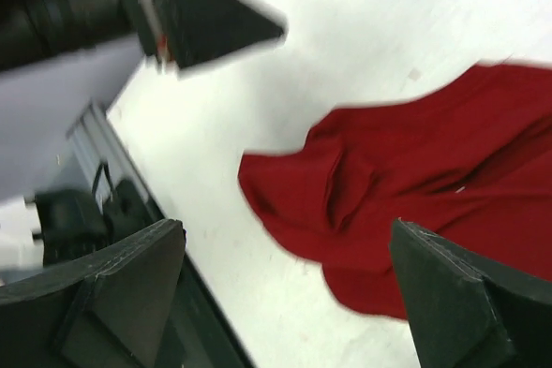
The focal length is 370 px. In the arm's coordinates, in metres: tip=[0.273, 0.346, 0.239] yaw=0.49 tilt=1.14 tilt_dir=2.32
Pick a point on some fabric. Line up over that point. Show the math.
Fabric: pixel (480, 161)
Spot straight below the gripper: (403, 231)
Gap right in the picture ~ 0.071 m
Gap up in the picture ~ 0.059 m
Picture right, in the arm's axes = (cos(yaw), sin(yaw)) = (cos(0.49), sin(0.49)) = (0.882, 0.471)
Picture up, in the arm's axes = (-sin(yaw), cos(yaw)) = (-0.471, 0.882)
Move = gap right * picture right + gap up * picture up = 0.071 * (0.882, 0.471) + 0.059 * (-0.471, 0.882) = (0.035, 0.085) m
Goal = tip + move = (0.273, 0.346) + (0.035, 0.085) = (0.308, 0.431) m
Distance to move = sqrt(0.035**2 + 0.085**2) = 0.092 m
Lined up already (within 0.02 m)? 0.092 >= 0.02, so no
